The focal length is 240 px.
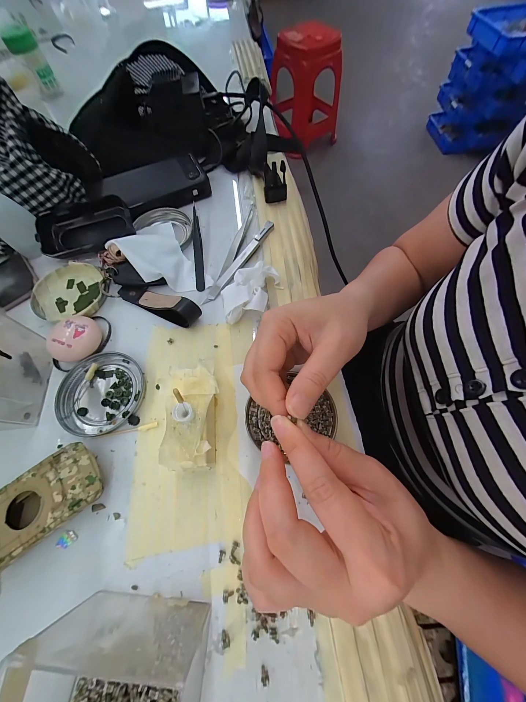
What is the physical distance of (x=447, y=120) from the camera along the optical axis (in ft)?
5.547

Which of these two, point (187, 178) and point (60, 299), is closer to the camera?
point (60, 299)

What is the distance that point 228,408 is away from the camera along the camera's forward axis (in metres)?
0.227

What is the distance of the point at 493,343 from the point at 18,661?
1.058ft

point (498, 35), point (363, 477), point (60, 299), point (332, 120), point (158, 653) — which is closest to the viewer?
point (363, 477)

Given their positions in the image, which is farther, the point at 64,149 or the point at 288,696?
the point at 64,149

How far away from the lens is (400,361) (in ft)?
0.971

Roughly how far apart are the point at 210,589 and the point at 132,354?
21.1 centimetres

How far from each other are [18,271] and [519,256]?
47.8cm

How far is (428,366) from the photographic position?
215 millimetres

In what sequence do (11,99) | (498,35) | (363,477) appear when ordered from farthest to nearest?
(498,35) > (11,99) > (363,477)

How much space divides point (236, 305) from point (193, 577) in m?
0.227

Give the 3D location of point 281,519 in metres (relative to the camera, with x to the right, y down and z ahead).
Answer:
(0.008, 0.077, 0.111)

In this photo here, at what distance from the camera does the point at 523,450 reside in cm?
15.5

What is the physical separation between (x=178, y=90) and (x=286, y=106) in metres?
2.172

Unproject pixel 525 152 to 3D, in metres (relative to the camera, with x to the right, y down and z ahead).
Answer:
(0.176, -0.133, 0.164)

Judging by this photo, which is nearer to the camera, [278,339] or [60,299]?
[278,339]

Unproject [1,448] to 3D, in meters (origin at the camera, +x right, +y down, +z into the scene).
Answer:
(-0.238, 0.088, 0.221)

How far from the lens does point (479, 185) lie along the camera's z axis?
0.206 metres

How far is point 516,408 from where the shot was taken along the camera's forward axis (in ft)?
0.521

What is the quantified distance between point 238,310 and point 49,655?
0.806ft

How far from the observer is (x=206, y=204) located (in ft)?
1.137

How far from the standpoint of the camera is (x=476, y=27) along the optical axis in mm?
1268
